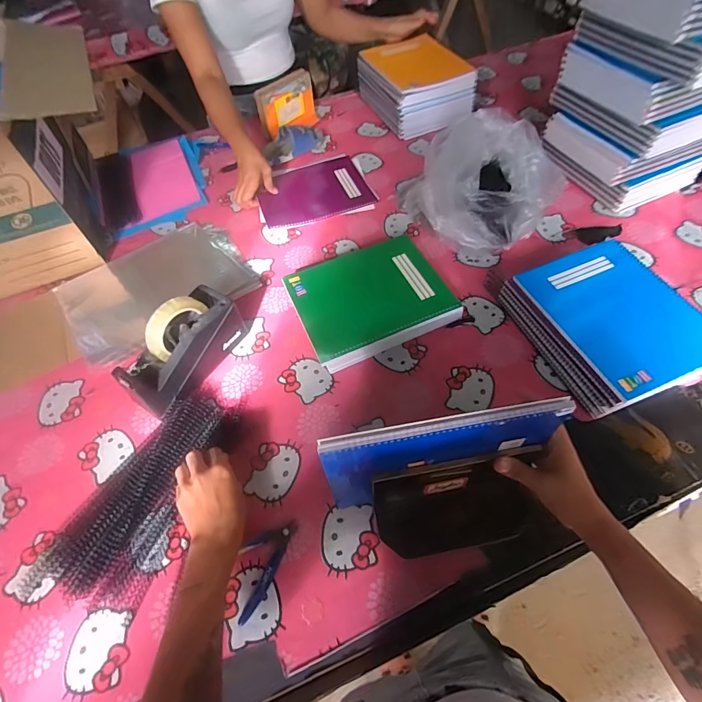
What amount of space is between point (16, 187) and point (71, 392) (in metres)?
0.357

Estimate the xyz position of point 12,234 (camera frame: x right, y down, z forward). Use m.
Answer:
(-0.620, -0.214, 0.744)

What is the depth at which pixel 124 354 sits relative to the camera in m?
0.722

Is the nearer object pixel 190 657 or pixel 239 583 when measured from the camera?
pixel 190 657

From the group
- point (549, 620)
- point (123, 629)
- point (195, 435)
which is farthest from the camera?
point (549, 620)

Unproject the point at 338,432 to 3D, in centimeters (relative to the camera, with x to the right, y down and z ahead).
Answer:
(-1.9, 12.3, 61.4)

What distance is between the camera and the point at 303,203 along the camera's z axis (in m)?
0.956

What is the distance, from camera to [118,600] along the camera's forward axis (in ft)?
1.657

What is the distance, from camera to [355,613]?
483 mm

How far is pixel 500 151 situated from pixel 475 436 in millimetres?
650

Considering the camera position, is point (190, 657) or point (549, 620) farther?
point (549, 620)

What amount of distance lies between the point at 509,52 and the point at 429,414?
126.1 centimetres

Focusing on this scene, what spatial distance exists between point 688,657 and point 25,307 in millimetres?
1140

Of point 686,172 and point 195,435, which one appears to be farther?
point 686,172

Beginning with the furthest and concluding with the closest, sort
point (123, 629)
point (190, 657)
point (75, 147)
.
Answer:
point (75, 147), point (123, 629), point (190, 657)

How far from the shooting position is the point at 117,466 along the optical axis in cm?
60.2

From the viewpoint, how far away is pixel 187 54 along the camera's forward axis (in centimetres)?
92.2

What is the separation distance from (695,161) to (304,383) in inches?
35.95

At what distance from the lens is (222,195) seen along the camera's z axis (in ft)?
3.161

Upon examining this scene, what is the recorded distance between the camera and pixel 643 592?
0.388 meters

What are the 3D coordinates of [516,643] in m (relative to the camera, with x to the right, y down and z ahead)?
(0.488, 0.861, 1.194)

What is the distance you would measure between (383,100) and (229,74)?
15.94 inches

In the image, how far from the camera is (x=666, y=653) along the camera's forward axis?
37.0cm
